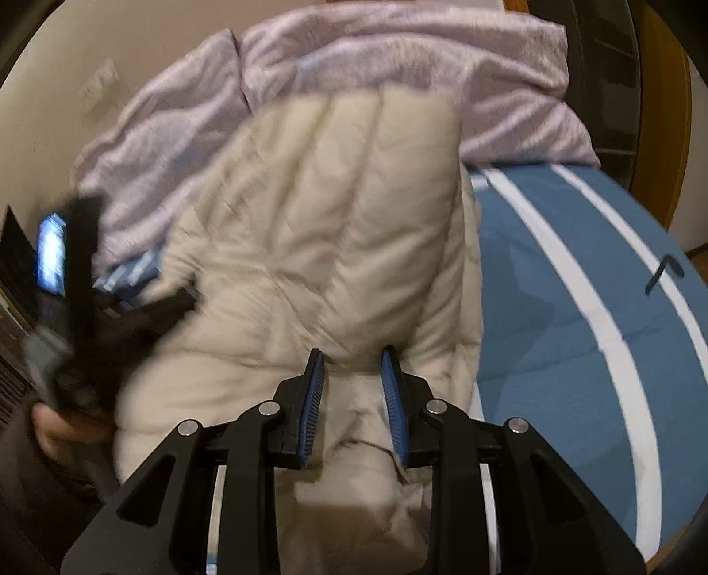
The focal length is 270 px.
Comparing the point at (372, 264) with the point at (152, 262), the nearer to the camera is the point at (372, 264).
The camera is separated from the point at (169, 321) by 131 mm.
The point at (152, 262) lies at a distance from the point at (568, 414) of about 616 mm.
